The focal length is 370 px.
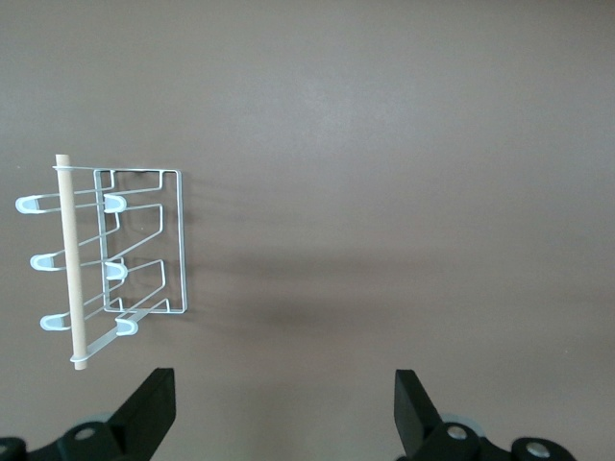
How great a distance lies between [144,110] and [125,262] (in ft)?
0.779

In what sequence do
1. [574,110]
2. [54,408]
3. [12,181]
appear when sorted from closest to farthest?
[574,110] → [12,181] → [54,408]

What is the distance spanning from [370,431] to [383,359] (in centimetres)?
13.3

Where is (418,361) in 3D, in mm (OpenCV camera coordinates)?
(174, 204, 597)

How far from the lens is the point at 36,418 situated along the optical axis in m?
0.646

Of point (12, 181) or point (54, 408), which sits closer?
point (12, 181)

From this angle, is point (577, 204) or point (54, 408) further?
point (54, 408)

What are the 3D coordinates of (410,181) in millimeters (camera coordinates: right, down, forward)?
(148, -78, 549)

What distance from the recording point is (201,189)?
56.5 centimetres

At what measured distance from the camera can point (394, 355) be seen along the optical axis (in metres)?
0.596

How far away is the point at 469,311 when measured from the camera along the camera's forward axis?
0.579m

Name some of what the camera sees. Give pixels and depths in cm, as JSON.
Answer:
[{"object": "rack", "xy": [74, 259], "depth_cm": 41.9}]

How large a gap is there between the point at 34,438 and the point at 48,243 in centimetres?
35.6

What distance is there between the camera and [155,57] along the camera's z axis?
1.758 ft

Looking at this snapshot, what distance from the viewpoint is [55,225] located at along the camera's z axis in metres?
0.586

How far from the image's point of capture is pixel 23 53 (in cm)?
54.3

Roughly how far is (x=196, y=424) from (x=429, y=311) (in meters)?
0.436

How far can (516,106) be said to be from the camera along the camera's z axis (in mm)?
525
